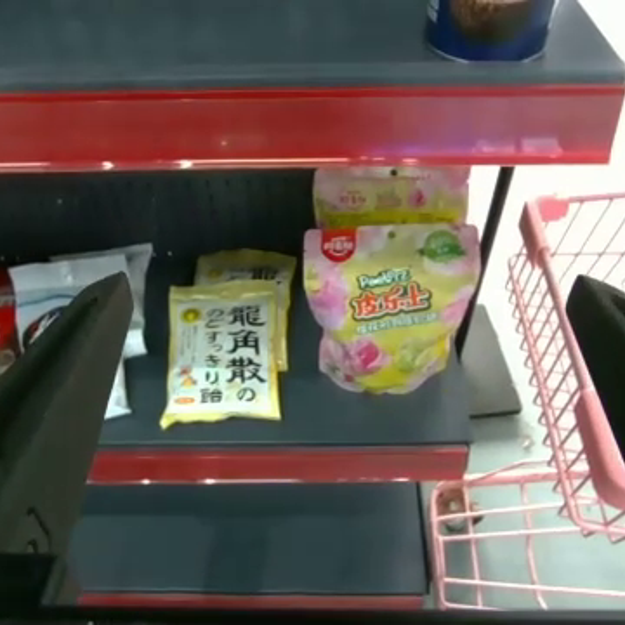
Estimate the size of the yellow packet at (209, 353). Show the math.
True span ≈ 12.2 cm
Endpoints: (168, 355), (272, 352)
Span in pixels = √((272 - 168)² + (355 - 352)²) = 104 px
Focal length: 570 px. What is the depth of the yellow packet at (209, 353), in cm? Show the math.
Distance from the camera = focal length × true span / span in pixels = 570 × 12.2 / 104 = 66.9 cm
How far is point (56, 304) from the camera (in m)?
0.677
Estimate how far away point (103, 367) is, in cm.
10.6
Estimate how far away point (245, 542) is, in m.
0.912
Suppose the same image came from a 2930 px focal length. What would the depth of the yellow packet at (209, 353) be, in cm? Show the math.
Distance from the camera = focal length × true span / span in pixels = 2930 × 12.2 / 104 = 343.7 cm
